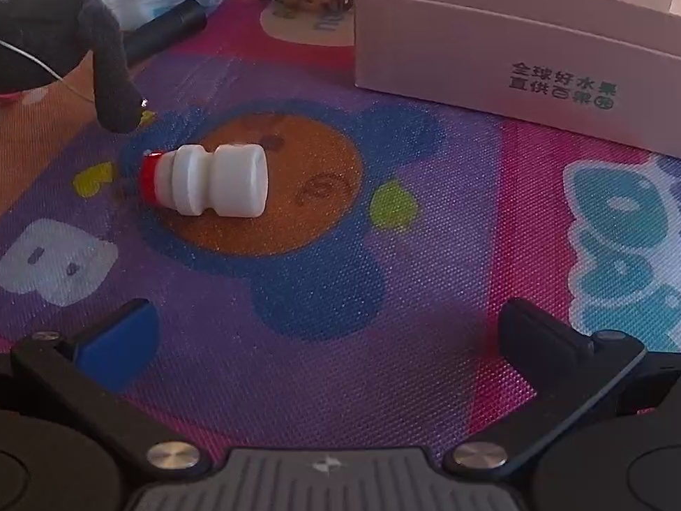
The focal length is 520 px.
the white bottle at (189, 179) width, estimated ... 0.9 inches
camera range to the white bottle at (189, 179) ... 6.9 inches
